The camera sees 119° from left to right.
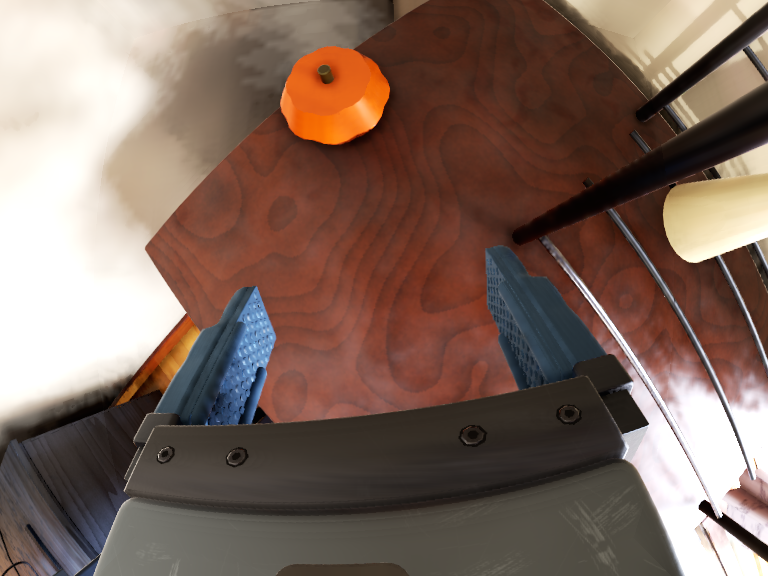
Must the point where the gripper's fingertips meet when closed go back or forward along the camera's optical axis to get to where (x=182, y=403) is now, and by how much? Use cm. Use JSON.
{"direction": "back", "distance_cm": 6.5}

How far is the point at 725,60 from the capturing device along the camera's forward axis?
121mm

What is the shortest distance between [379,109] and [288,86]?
0.061 metres

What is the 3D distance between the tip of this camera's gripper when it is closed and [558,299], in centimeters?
7.6

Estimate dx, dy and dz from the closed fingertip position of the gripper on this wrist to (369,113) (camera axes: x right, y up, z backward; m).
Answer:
(-0.005, 0.113, -0.061)

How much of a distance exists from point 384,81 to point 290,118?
0.218ft

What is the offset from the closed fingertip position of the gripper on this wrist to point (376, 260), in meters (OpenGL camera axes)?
(-0.001, 0.022, -0.094)

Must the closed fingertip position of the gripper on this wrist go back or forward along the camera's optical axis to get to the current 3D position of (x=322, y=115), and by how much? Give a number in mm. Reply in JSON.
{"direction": "forward", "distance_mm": 51}

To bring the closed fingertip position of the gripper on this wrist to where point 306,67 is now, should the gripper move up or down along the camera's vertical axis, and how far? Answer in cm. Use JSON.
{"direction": "up", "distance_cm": 14.5}

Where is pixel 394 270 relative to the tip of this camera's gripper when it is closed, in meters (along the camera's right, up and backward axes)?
(0.011, 0.015, -0.094)

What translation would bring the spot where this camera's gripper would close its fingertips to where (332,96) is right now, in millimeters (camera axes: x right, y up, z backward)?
(-27, 120, -51)

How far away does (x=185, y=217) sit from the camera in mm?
258

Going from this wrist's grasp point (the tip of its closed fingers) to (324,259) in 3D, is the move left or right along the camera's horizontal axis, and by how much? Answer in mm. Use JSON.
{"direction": "left", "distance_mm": 36}

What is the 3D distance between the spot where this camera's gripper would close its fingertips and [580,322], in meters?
0.085

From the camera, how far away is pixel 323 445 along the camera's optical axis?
0.061 metres

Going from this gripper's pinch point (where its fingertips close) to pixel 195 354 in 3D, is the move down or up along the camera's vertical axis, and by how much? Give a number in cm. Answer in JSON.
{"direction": "down", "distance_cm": 1.9}

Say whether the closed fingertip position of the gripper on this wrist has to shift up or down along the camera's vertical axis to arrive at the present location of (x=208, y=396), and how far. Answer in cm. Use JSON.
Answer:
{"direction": "down", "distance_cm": 2.8}

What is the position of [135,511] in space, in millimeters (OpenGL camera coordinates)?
(-46, -41, -48)

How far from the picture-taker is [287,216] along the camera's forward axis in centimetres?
25.2

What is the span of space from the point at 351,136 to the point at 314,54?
6.3cm
